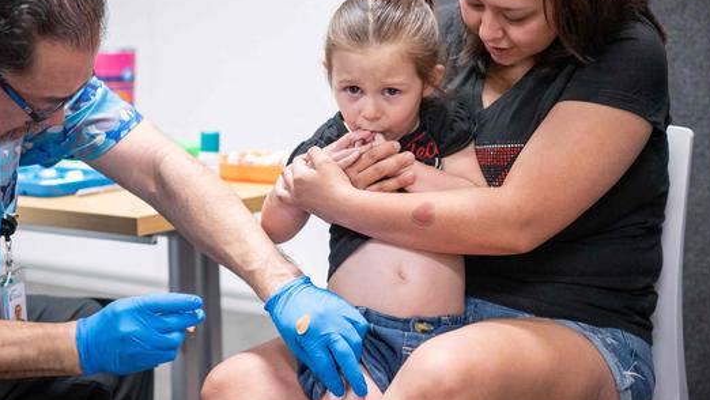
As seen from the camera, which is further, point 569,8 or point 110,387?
point 110,387

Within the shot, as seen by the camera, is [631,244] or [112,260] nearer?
[631,244]

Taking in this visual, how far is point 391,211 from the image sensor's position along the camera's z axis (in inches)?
46.5

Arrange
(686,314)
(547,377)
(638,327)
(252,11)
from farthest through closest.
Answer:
1. (252,11)
2. (686,314)
3. (638,327)
4. (547,377)

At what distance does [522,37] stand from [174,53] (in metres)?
2.48

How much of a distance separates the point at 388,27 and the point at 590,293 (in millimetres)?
453

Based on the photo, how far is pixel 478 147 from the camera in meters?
1.30

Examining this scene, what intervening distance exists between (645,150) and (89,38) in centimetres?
78

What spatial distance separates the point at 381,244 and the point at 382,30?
288mm

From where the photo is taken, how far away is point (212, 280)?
1838 mm

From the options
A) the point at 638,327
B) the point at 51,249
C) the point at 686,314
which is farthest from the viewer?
the point at 51,249

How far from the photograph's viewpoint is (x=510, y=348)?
1065mm

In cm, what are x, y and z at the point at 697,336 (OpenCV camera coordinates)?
(77, 31, 207)

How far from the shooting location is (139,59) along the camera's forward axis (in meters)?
3.57

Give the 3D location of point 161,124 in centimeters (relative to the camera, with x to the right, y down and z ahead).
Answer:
(-76, -30, 356)

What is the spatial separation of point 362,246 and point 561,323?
0.28m

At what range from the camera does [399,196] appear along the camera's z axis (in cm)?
120

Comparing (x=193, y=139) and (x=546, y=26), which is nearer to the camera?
(x=546, y=26)

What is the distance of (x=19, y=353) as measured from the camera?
116 centimetres

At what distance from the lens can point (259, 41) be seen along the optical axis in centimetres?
333

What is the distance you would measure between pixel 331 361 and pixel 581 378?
309 millimetres

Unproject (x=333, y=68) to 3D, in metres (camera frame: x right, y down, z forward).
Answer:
(-0.03, -0.18, 1.26)

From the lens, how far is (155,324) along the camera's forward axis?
1.22 metres
